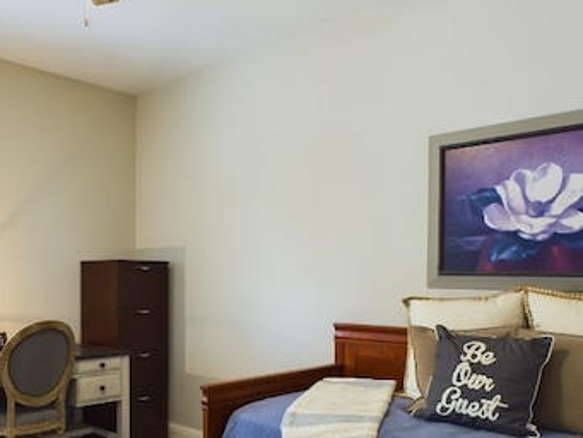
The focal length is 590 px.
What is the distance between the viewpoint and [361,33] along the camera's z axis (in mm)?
3466

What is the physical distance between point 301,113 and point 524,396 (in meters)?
2.11

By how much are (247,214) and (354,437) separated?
2069mm

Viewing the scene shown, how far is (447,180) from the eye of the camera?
3.09 m

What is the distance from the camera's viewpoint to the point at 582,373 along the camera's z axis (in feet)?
7.24

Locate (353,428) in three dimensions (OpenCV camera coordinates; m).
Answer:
(0.22, 0.76, 2.11)

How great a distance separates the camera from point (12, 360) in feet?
9.54

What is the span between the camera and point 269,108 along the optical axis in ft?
12.6

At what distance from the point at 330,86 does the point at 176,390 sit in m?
2.38

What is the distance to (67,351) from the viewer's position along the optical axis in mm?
3157

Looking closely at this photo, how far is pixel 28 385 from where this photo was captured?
2974 mm

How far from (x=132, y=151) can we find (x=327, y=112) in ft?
6.07

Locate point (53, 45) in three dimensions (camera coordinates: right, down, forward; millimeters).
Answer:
(-1517, -1105, 3670)

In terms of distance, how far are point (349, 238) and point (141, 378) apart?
182 cm

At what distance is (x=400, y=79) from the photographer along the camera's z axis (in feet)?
10.8

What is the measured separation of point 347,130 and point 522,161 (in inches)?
38.0

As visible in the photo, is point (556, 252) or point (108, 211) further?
point (108, 211)

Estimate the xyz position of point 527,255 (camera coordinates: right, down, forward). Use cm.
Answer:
(104, 18, 283)

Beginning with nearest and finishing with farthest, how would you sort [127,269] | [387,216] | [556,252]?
[556,252], [387,216], [127,269]

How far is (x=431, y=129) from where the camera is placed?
3.17m

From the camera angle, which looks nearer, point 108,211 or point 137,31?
point 137,31

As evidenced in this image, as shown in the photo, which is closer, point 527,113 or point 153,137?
point 527,113

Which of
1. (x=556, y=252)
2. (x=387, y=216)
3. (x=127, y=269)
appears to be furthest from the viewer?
(x=127, y=269)
